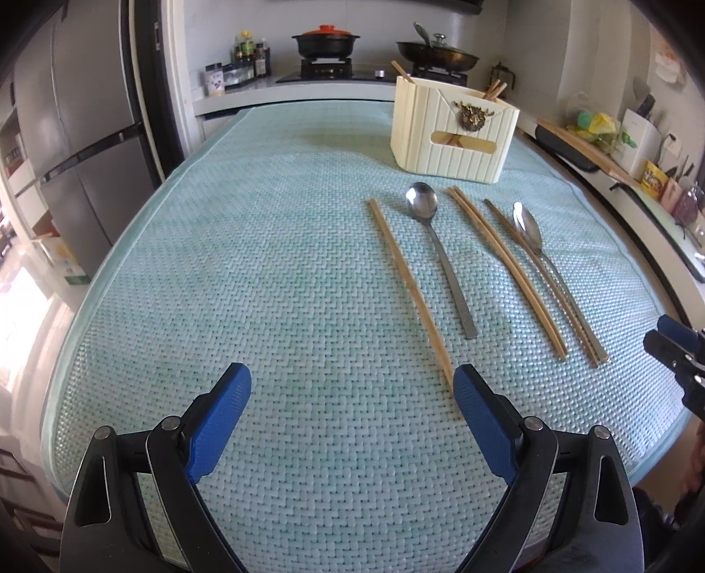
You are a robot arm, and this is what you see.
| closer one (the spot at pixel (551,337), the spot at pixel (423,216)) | spot at pixel (551,337) |
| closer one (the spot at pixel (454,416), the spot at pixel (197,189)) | spot at pixel (454,416) |
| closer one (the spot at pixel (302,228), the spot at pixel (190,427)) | spot at pixel (190,427) |
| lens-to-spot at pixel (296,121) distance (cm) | 49 |
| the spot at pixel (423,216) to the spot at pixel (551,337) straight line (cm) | 17 |
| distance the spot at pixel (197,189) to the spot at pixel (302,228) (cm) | 19 |
